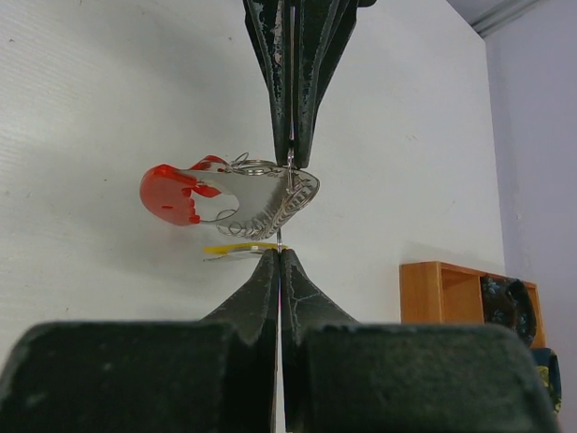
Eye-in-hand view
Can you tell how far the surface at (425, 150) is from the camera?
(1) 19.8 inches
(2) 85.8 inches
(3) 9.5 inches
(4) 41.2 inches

1

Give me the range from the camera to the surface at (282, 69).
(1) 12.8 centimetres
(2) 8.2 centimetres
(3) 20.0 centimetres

1

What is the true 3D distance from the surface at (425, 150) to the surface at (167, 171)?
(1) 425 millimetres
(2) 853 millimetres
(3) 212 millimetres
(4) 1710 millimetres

1

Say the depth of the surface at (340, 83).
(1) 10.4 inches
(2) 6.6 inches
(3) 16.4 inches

3

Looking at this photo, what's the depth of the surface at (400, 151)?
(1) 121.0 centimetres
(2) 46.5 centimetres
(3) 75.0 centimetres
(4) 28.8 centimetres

2

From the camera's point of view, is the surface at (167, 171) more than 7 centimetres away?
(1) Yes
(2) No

1

